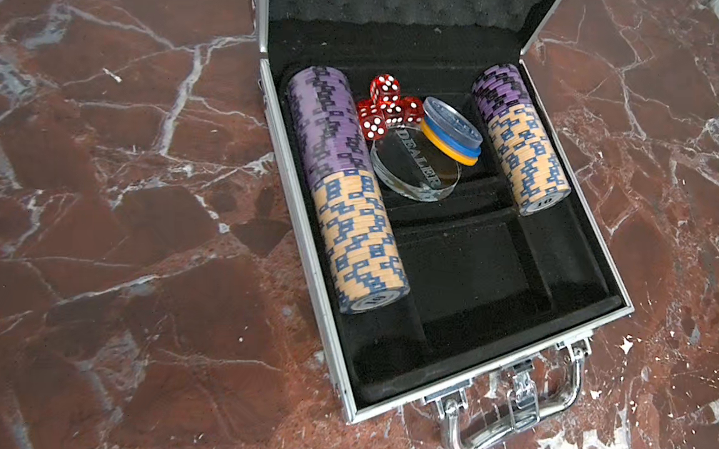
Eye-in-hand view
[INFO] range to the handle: 23.6 cm.
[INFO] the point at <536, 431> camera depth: 24.8 cm.
